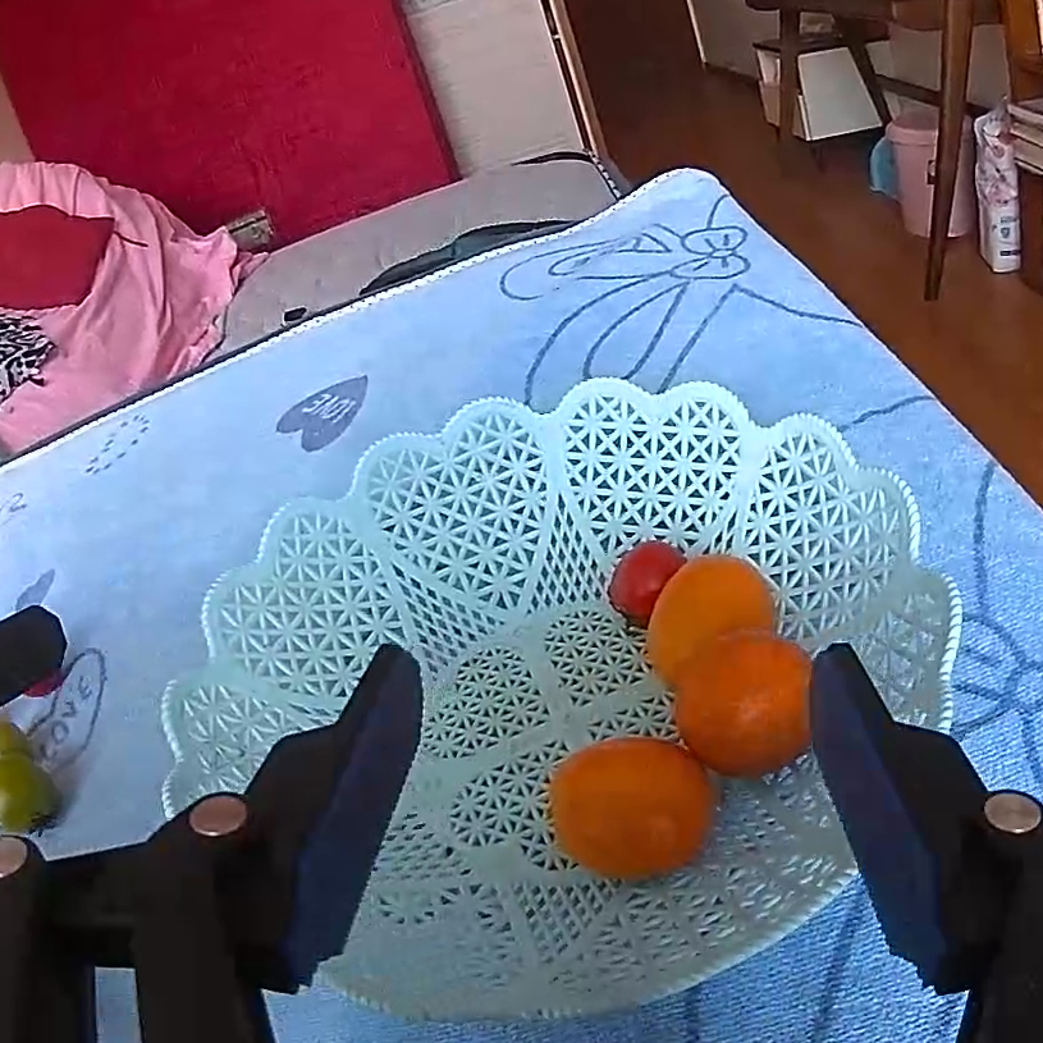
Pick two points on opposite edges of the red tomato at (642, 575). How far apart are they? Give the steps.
True span: about 2.7 cm
Edge pixels: (618, 612), (664, 542)
Span in pixels = sqrt((664 - 618)^2 + (612 - 542)^2) = 84 px
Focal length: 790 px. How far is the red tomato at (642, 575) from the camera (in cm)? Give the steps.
Distance = focal length * true span / span in pixels = 790 * 2.7 / 84 = 25.4 cm
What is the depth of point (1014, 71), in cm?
142.7
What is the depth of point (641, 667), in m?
0.244
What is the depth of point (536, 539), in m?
0.287
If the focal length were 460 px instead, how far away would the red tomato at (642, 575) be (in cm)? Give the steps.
Distance = focal length * true span / span in pixels = 460 * 2.7 / 84 = 14.8 cm
